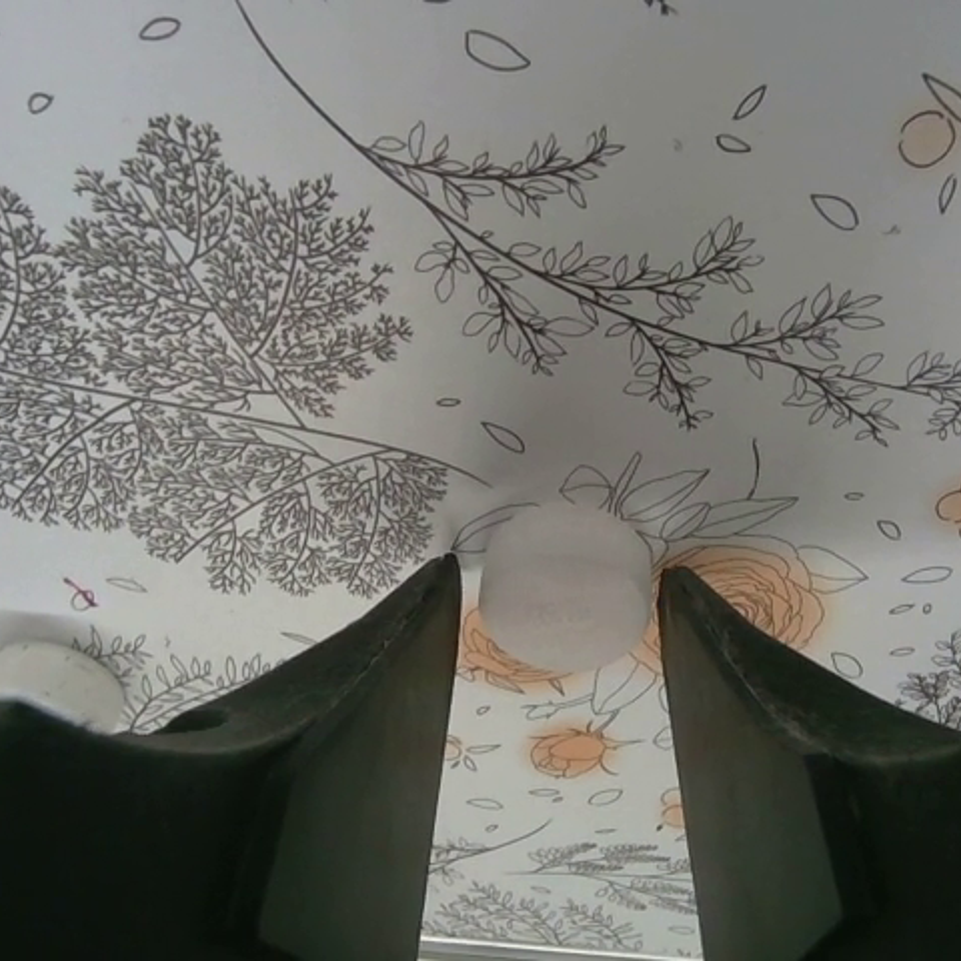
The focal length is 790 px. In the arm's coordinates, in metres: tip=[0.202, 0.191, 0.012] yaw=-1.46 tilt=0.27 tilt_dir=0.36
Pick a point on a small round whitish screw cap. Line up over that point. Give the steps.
Small round whitish screw cap: at (565, 595)
Spot straight below the gripper: (557, 578)
Offset right in the picture ≈ 0.001 m
Offset up in the picture ≈ 0.004 m
Picture right, in the arm's axes = (cos(yaw), sin(yaw)) = (cos(-1.46), sin(-1.46)) = (0.111, -0.994)
Picture up, in the arm's axes = (-sin(yaw), cos(yaw)) = (0.994, 0.111)
Move = offset right × picture right + offset up × picture up = 0.001 × (0.111, -0.994) + 0.004 × (0.994, 0.111) = (0.004, -0.001) m
New position = tip + move = (0.202, 0.191) + (0.004, -0.001) = (0.206, 0.190) m
Distance to move = √(0.004² + (-0.001)²) = 0.004 m
Lined up before the move (within 0.02 m)? 0.004 < 0.02, so yes
